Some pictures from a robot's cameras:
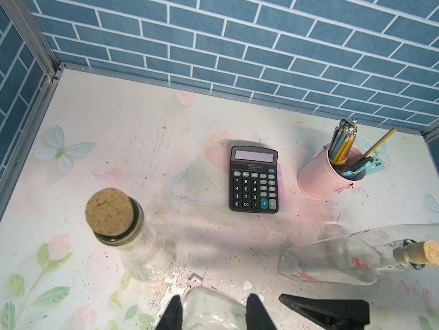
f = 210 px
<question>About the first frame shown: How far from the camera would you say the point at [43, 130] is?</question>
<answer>0.461 m from the camera.</answer>
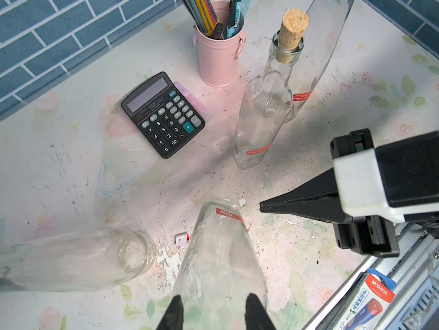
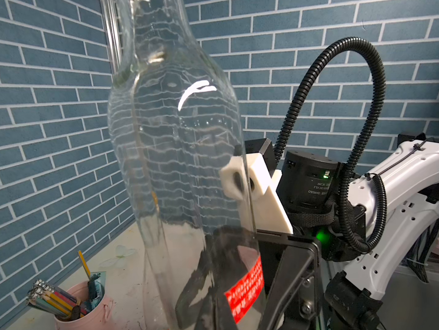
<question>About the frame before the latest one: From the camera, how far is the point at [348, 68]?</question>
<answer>Its depth is about 0.528 m.</answer>
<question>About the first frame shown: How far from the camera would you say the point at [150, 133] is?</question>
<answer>Maybe 0.511 m.</answer>
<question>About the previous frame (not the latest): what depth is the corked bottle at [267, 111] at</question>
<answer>The corked bottle at [267, 111] sits about 0.267 m away.</answer>
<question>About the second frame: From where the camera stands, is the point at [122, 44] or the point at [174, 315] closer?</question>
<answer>The point at [174, 315] is closest.</answer>
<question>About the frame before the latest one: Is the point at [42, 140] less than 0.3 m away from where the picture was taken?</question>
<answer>No.</answer>
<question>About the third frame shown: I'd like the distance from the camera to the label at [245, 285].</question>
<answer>It's 0.107 m away.</answer>
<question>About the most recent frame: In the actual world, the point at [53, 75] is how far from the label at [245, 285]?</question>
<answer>roughly 0.712 m</answer>
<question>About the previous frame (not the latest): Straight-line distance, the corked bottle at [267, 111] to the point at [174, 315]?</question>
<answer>It comes to 0.238 m.</answer>
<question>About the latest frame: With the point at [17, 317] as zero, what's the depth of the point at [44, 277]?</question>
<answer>0.088 m.</answer>
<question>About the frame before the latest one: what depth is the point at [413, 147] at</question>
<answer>The point at [413, 147] sits about 0.109 m away.</answer>
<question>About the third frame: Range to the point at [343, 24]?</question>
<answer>The point at [343, 24] sits about 0.548 m away.</answer>
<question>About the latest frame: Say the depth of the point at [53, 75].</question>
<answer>It's 0.564 m away.</answer>
